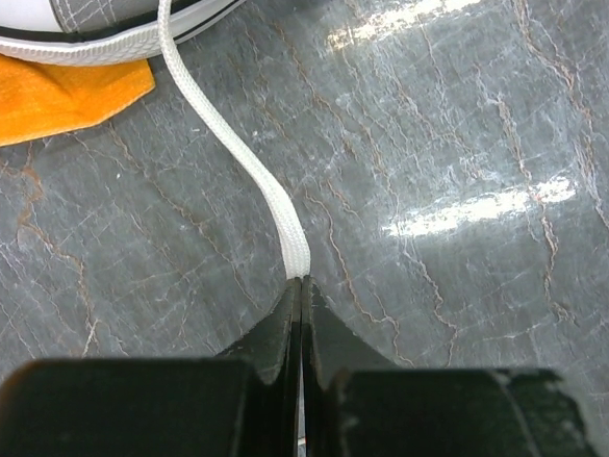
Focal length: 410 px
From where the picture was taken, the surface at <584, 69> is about 7 inches away.
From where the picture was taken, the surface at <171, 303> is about 8 inches away.
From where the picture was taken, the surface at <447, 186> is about 7 inches away.
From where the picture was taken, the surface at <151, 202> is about 8 inches away.
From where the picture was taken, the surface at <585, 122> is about 7 inches away.
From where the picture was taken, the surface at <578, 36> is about 7 inches away.
